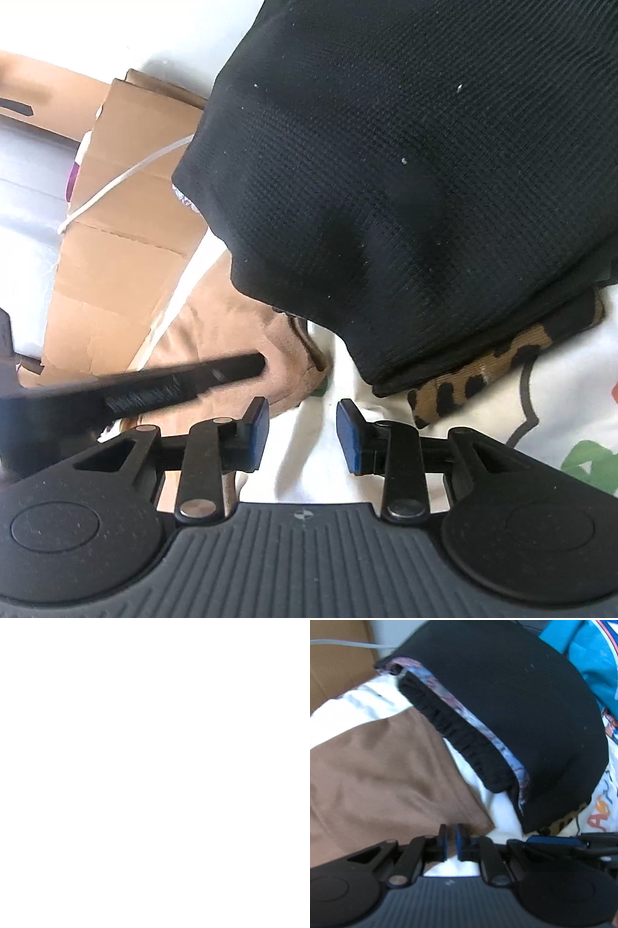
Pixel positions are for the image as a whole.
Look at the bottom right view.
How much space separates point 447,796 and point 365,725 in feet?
0.449

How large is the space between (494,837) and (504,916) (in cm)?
12.0

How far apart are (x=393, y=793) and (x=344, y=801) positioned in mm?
55

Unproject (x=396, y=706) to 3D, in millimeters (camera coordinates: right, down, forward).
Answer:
(-87, -91, 206)

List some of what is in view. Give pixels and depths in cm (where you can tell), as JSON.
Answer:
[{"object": "folded black garment", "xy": [511, 714]}, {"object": "brown garment", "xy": [361, 781], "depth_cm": 16.0}]

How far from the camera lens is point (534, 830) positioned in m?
0.152

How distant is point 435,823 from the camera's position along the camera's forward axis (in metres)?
0.153

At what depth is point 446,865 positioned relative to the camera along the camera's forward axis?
0.139 metres

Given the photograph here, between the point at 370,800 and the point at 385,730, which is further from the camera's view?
the point at 385,730

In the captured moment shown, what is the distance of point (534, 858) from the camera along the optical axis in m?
0.076

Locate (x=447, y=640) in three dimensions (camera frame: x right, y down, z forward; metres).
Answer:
(-0.012, -0.128, 0.131)

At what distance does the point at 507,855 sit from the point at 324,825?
171 mm

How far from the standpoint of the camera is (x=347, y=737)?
17.8cm

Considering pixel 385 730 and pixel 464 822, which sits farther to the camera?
pixel 385 730

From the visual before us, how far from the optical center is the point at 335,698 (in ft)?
0.664

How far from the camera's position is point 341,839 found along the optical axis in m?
0.129

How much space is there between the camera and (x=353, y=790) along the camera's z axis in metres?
0.154
